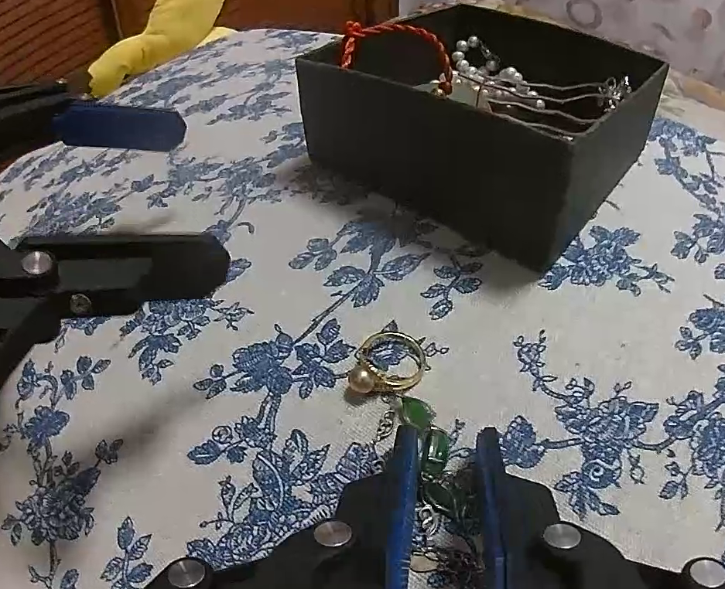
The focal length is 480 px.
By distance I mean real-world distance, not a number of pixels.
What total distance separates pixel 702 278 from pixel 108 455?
23.3cm

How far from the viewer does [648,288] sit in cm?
15.8

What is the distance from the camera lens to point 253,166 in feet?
0.777

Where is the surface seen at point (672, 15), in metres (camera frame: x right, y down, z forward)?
(1.152, -1.153, 1.349)

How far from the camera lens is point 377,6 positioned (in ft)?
4.252

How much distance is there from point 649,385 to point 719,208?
0.415ft

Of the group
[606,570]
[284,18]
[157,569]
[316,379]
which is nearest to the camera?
[606,570]

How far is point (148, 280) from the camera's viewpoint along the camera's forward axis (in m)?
0.104

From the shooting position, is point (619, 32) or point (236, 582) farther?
point (619, 32)

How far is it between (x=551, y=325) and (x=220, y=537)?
12.5 centimetres

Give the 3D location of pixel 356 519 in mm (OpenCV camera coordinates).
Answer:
(-2, 43, 85)

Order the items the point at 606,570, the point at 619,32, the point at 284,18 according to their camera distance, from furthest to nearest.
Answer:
1. the point at 619,32
2. the point at 284,18
3. the point at 606,570

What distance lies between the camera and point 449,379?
14.3 centimetres

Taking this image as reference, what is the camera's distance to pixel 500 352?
14.8cm

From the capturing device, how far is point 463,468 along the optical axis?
4.84 inches

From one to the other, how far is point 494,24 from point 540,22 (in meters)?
0.029

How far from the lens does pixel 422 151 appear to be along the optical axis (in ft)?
0.561

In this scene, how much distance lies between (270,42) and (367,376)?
36.5 cm

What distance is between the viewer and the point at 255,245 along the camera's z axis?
19.5 centimetres

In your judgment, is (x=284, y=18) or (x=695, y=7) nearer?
(x=284, y=18)

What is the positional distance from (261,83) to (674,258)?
287 mm

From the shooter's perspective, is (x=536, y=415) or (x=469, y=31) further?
(x=469, y=31)

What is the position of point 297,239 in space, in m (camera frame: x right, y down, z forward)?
(-0.027, -0.023, 0.195)
